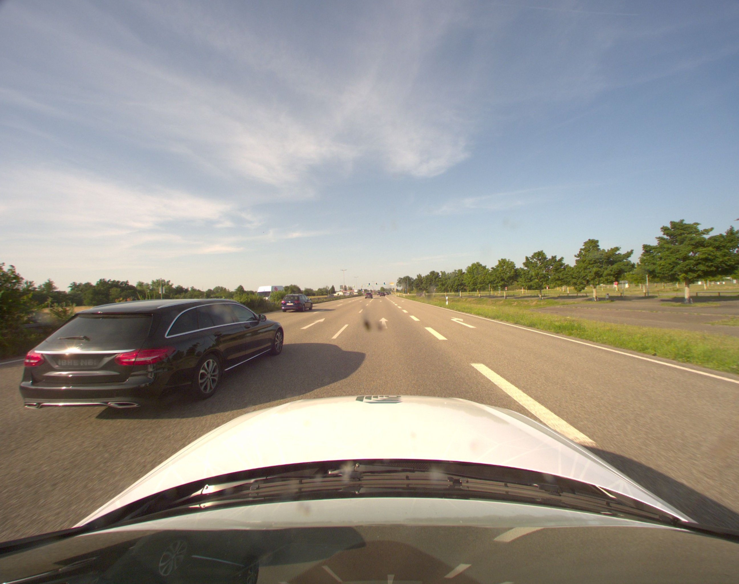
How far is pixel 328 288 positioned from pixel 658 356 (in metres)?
56.3

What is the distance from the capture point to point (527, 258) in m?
47.3

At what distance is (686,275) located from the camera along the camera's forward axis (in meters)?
25.9

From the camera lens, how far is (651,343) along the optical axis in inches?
265

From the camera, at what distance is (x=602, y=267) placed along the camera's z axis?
35.9 m

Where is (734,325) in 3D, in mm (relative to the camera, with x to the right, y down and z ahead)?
(21303, 2065, 16355)

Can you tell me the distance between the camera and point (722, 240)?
25.5m

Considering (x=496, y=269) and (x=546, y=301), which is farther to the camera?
(x=496, y=269)

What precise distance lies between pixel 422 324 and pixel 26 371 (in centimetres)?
1192

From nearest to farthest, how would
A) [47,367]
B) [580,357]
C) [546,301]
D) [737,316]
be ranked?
[47,367], [580,357], [737,316], [546,301]

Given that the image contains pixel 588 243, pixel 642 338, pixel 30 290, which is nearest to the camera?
pixel 642 338

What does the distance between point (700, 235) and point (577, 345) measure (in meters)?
33.7

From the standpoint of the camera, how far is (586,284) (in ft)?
121

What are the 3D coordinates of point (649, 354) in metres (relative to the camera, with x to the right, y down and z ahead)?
(6.32, 1.44, 6.36)

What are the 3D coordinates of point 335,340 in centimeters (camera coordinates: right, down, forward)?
(-127, 158, 885)

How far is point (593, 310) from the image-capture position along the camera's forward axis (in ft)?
93.9

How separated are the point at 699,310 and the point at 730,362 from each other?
26.2 metres

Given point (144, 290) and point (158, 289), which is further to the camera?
point (158, 289)

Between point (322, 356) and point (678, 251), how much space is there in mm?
36996

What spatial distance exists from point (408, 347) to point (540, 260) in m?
47.2

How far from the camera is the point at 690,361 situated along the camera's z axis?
18.5ft

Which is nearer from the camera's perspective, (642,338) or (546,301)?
(642,338)

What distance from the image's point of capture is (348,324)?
1311 centimetres
